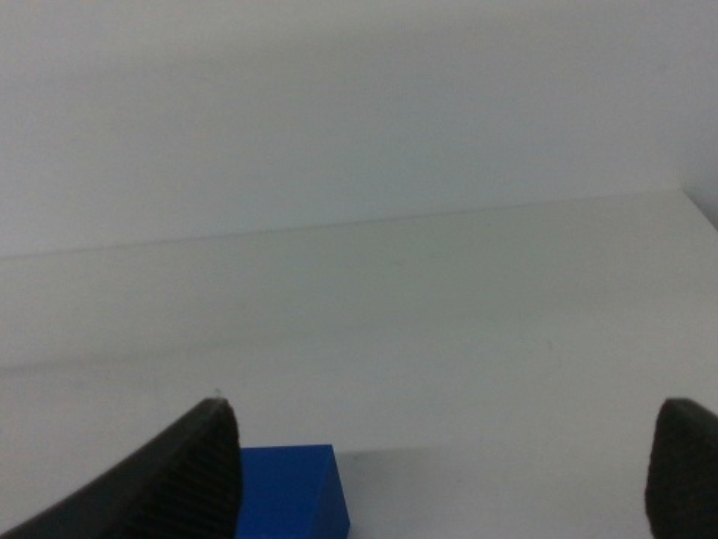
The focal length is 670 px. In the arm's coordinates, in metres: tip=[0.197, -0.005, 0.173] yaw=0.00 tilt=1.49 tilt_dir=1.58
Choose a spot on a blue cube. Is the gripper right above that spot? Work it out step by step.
Blue cube: at (286, 490)
Going straight down, the gripper lands: below the image
Gap right in the image ≈ -0.072 m
Gap up in the image ≈ 0.123 m
Image right, in the arm's axes = (cos(yaw), sin(yaw)) = (cos(0.00), sin(0.00)) = (1.000, 0.000)
Image up, in the arm's axes = (-sin(yaw), cos(yaw)) = (0.000, 1.000)
Move = gap right * image right + gap up * image up = -0.072 * (1.000, 0.000) + 0.123 * (0.000, 1.000) = (-0.072, 0.123) m
New position = tip + move = (0.197, -0.005) + (-0.072, 0.123) = (0.125, 0.118) m
Distance to move = sqrt((-0.072)^2 + 0.123^2) = 0.143 m
Lined up (within 0.02 m)? 0.143 >= 0.02, so no
